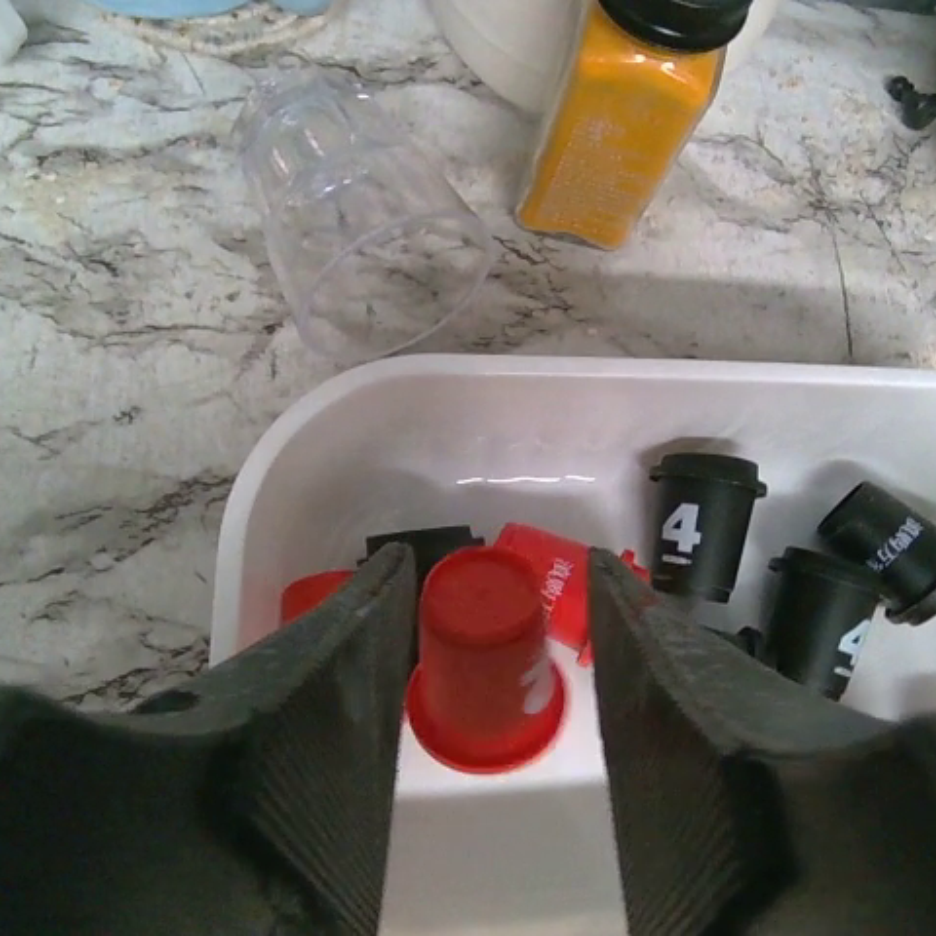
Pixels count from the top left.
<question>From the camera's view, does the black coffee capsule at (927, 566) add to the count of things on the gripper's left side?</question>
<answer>no</answer>
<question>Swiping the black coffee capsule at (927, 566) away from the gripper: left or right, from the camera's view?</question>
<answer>right</answer>
